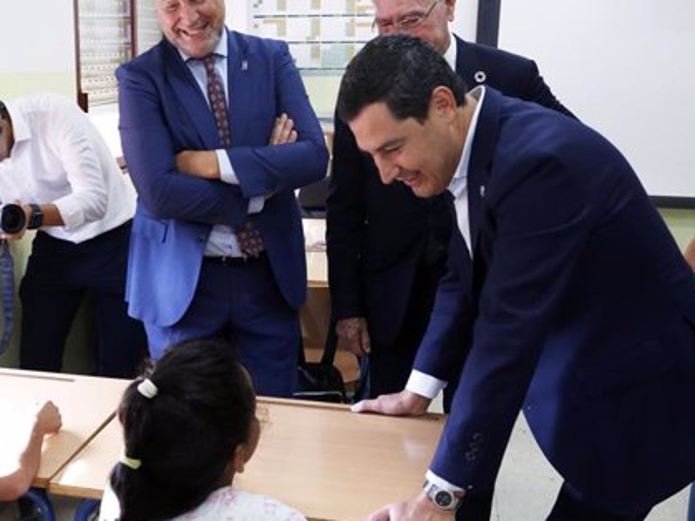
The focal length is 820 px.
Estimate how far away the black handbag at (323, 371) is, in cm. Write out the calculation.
Edge pixels: (332, 318), (345, 402)
True size ≈ 32.3 cm
Size in pixels = √((345 - 332)² + (402 - 318)²) = 85 px
Depth = focal length × true size / size in pixels = 820 × 32.3 / 85 = 311.6 cm
